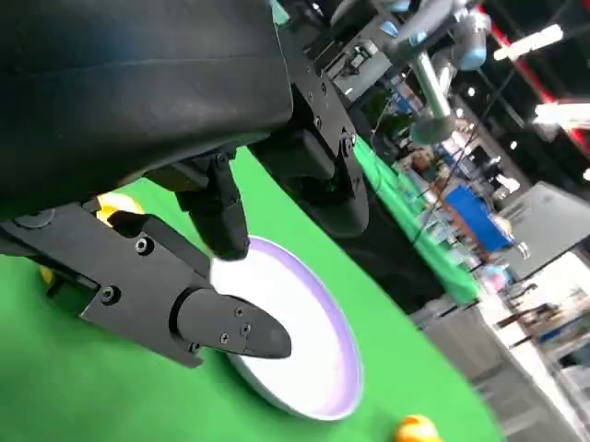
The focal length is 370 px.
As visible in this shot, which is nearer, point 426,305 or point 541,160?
point 426,305

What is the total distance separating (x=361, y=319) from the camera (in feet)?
1.77

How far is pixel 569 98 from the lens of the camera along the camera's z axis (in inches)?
184.39

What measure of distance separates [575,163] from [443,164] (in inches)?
70.40

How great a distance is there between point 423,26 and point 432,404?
5.393ft

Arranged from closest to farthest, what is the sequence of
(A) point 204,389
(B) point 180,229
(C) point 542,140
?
(A) point 204,389
(B) point 180,229
(C) point 542,140

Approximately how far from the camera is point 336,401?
1.104 ft

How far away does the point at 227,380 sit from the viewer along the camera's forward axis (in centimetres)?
26.8

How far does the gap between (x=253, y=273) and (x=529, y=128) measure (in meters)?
5.96

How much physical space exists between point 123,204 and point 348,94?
1.69 meters

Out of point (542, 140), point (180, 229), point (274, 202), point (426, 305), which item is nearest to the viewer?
point (180, 229)

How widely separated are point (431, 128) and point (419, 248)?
0.80 meters

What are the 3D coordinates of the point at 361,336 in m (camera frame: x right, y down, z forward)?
(0.085, 0.157, 0.498)

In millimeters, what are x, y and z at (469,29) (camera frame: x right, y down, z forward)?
(771, -884, 1632)

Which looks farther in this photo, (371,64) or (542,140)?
(542,140)

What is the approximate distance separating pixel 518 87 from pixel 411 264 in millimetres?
5180

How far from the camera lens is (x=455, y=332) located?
4.067 feet

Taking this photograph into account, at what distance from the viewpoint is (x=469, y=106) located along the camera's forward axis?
5.11 metres

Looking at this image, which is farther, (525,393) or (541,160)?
(541,160)

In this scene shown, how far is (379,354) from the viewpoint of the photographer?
1.645 feet

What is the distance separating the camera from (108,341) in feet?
0.72

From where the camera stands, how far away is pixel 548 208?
4.649 feet

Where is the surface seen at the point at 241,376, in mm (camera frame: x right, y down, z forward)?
(-46, 120, 281)
